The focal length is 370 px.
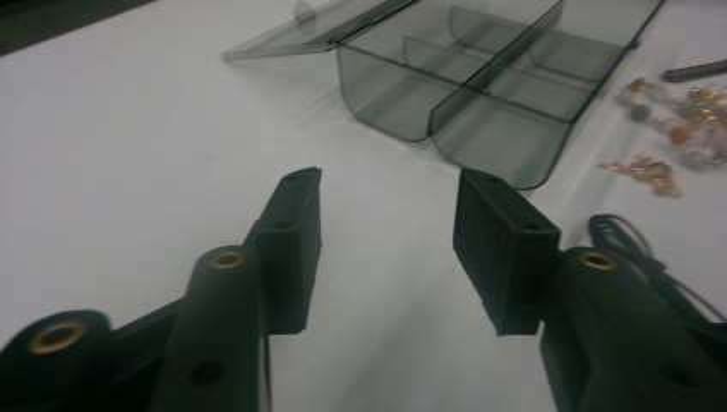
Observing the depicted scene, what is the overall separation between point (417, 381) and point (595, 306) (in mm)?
79

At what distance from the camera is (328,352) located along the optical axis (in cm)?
13.2

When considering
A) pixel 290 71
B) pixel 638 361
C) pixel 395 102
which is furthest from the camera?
pixel 290 71

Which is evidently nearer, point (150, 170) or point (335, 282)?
point (335, 282)

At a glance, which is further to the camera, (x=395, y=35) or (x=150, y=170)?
(x=395, y=35)

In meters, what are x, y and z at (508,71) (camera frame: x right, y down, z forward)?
(0.092, -0.086, 0.236)

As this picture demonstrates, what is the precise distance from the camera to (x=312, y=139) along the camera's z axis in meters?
0.214

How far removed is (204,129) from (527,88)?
0.202m

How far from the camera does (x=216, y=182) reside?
0.634 ft

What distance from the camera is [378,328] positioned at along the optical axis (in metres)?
0.137

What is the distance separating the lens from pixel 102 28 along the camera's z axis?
0.339 meters

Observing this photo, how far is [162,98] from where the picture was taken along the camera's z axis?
25.2cm

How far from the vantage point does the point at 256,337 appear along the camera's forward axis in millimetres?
57

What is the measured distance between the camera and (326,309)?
143 mm

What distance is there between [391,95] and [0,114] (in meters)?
0.262

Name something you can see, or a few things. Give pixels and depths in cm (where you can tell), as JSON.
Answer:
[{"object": "cord", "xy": [636, 249]}, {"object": "box", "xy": [463, 95], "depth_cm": 16.1}]

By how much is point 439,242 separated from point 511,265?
8.4 centimetres

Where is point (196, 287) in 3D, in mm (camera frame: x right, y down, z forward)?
(-31, 15, 68)
